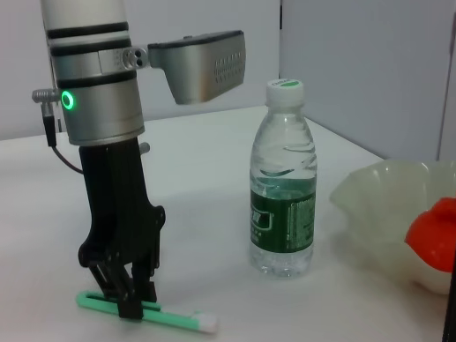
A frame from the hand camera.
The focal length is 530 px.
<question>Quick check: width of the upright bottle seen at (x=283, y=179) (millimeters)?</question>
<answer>59</answer>
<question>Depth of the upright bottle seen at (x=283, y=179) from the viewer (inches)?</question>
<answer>18.1</answer>
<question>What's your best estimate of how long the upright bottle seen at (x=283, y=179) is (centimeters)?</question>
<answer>18.1</answer>
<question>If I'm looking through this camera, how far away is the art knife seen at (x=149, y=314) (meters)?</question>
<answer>0.438</answer>
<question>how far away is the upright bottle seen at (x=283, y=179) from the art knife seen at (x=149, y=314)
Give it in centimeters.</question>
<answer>15.7</answer>
